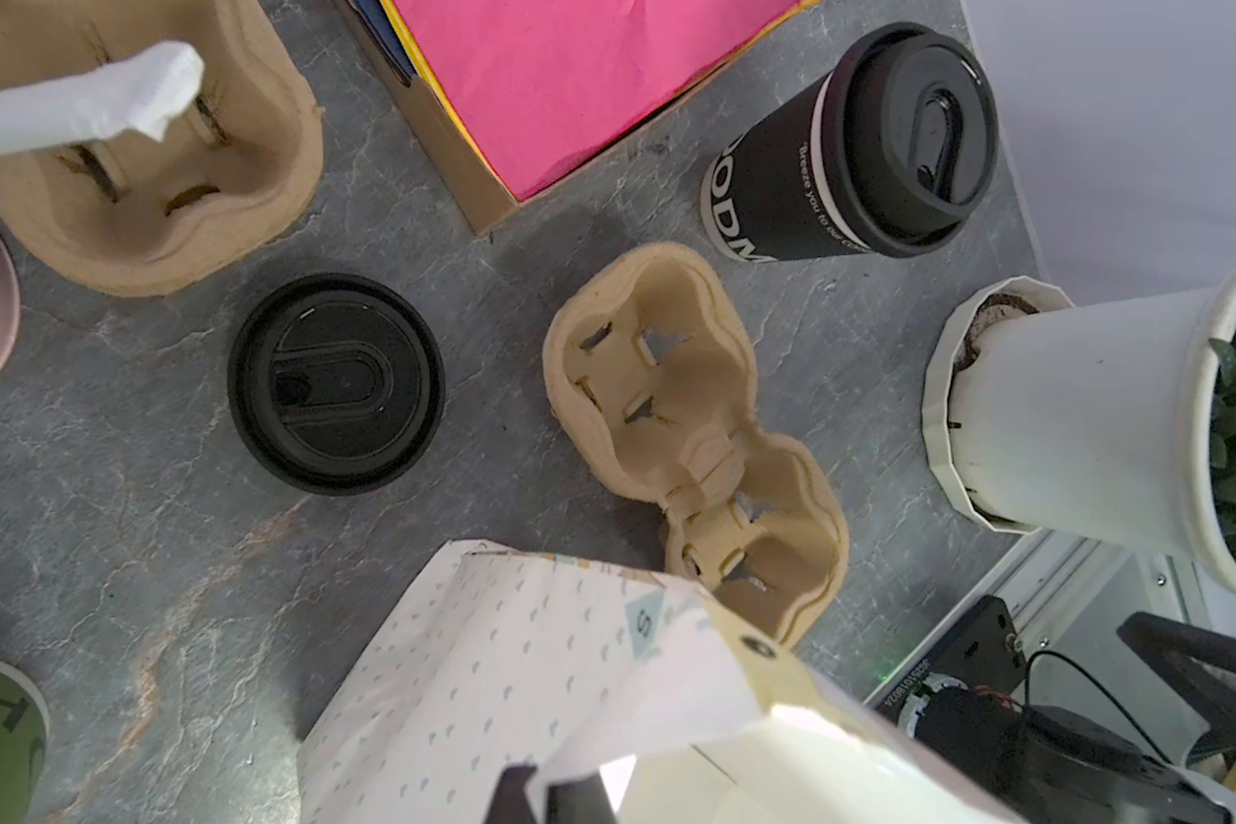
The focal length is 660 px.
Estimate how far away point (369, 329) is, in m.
0.277
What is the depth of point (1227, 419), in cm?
32.5
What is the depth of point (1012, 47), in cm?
44.5
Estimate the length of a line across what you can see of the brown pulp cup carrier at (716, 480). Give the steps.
Actual size ≈ 18.9 cm
Opposite edges: (595, 277), (806, 629)
Apparent size = √((806 − 595)² + (629 − 277)²) = 410 px
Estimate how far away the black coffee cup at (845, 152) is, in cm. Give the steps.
Actual size ≈ 8.4 cm
Opposite edges: (798, 94), (926, 252)
Apparent size = √((926 − 798)² + (252 − 94)²) = 203 px
Depth = focal length × actual size / apparent size = 660 × 8.4 / 203 = 27.3 cm
